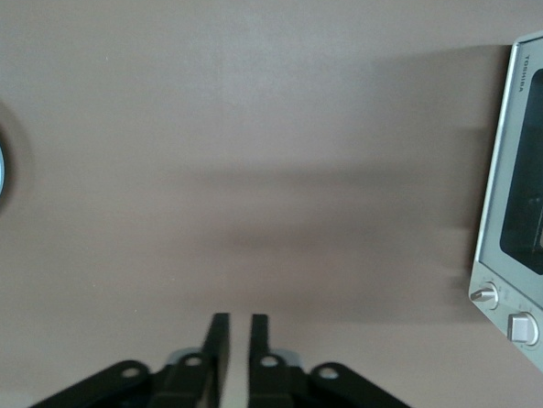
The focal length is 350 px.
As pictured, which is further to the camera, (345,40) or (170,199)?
(170,199)

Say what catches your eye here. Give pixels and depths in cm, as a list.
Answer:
- oven door (523, 192): 46.5 cm

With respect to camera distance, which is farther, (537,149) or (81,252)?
(81,252)

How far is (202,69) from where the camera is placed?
1.590 ft

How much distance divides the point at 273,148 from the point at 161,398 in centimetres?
44.8

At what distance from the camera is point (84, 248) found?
21.93 inches

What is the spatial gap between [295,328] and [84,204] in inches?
15.39

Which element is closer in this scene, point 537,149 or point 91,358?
point 537,149

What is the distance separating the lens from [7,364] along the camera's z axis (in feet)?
2.027

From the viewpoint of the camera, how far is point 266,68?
483 millimetres

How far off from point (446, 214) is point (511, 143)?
0.419 feet

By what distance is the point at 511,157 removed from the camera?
0.463m

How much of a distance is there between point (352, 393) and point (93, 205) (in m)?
0.537

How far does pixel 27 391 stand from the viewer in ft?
2.073

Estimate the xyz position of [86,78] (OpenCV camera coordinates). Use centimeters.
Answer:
(-26.0, -17.6, 49.0)

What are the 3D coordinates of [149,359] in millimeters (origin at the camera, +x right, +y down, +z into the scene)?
(-213, 273, 609)

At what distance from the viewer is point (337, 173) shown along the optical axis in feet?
1.702

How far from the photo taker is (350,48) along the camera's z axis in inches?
18.67
